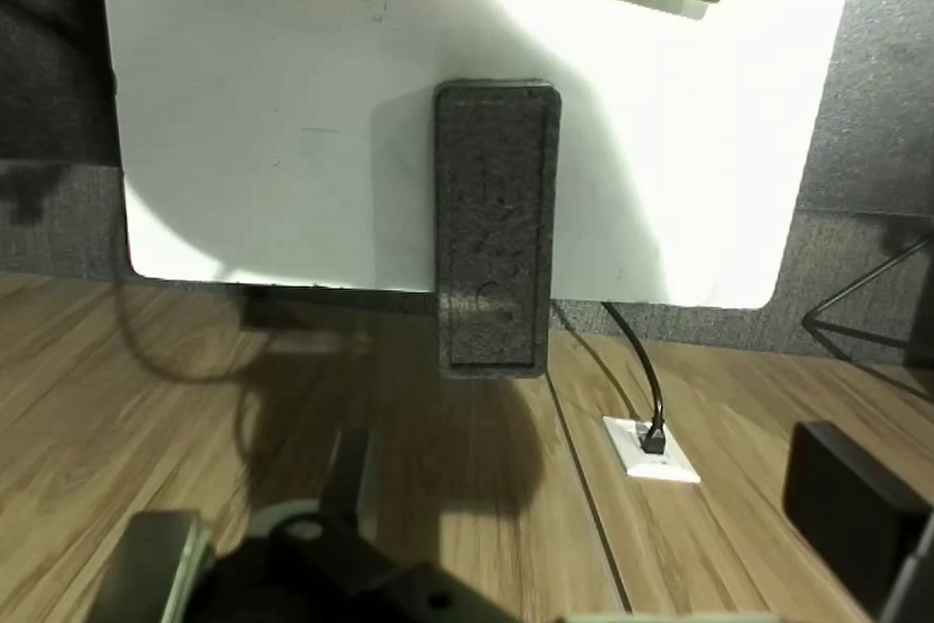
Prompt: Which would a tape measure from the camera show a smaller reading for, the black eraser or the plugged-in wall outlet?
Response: the black eraser

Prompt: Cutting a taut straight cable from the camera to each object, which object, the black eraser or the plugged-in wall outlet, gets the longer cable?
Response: the plugged-in wall outlet

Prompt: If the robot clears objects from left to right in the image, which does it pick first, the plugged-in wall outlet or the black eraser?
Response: the black eraser

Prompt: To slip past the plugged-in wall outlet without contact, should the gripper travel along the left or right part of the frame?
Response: left

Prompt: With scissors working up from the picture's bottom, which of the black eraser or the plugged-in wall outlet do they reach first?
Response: the plugged-in wall outlet

